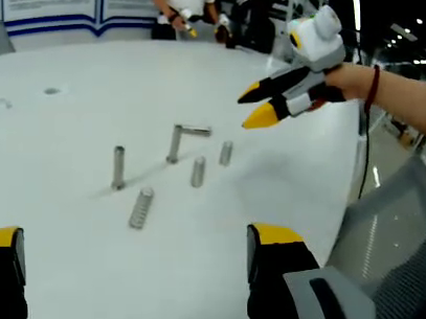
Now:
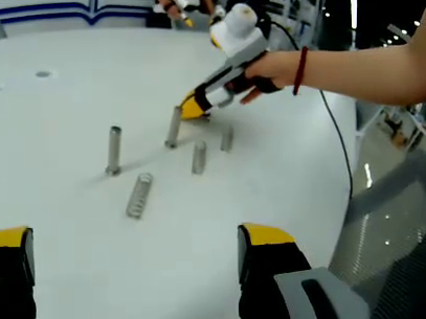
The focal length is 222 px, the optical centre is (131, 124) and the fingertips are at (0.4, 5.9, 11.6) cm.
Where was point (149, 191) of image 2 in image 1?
[150, 204]
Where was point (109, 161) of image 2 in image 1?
[114, 177]
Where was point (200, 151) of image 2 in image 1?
[199, 165]
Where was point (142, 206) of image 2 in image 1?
[144, 217]
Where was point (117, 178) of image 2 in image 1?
[121, 192]
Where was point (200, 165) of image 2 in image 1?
[199, 179]
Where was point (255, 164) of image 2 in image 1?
[254, 177]
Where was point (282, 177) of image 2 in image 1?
[279, 188]
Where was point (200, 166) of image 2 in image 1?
[199, 180]
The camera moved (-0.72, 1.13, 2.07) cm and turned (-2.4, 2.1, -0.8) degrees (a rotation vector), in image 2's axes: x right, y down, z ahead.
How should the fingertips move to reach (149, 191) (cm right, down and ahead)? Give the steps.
Same point in image 1: (150, 204)
Lens distortion: small
With the camera's turn undone = (150, 204) rotated by (2.4, -2.1, 0.8) degrees = (141, 194)
Disparity in x = 141 − 149 = -8 px, too small to triangulate
Depth ≈ 22.8 cm
Right of the camera ≈ 1.9 cm
Down from the camera ≈ 7.2 cm
From the fingertips = (right, down, depth) − fingertips = (1.9, 7.2, 22.8) − (0.4, 5.9, 11.6) = (1.5, 1.3, 11.2) cm
Between the fingers? no
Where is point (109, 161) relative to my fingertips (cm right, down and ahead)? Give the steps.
Same point in image 1: (114, 177)
Lens distortion: small
With the camera's turn undone = (114, 177) rotated by (2.4, -2.1, 0.8) degrees = (105, 167)
Disparity in y = 167 − 161 = 6 px, too small to triangulate
Depth ≈ 23.6 cm
Right of the camera = (x − centre x) × depth ÷ focal length = (109 − 131) × 23.6 ÷ 222 = -2.3 cm
Down from the camera = (y − centre y) × depth ÷ focal length = (161 − 124) × 23.6 ÷ 222 = 3.9 cm
From the fingertips = (right, down, depth) − fingertips = (-2.3, 3.9, 23.6) − (0.4, 5.9, 11.6) = (-2.7, -2.0, 12.0) cm
Between the fingers? no
